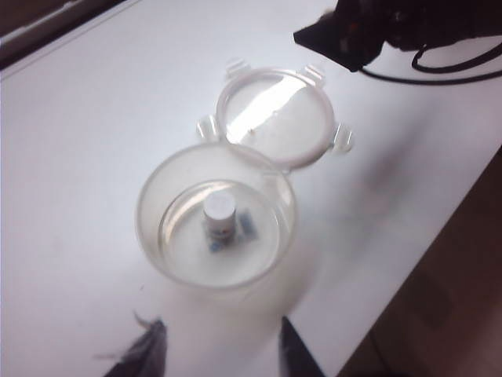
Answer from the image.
### how much further does the gripper need to advance to be level with the bottle at (x=220, y=216)
No need to be exact.
approx. 0.22 metres

### distance from fingertips to the lid at (x=274, y=118)? No need to be exact.
approx. 0.41 metres

### L/R offset to the bottle at (x=220, y=216) from the tips? No need to be exact.
0.03 metres to the left

### Which side of the fingers is the box at (x=157, y=236) on, and how far over? No need to be exact.
0.11 metres to the left

### From this vantage point, how far off is the box at (x=157, y=236)? No need to be exact.
approx. 0.40 metres

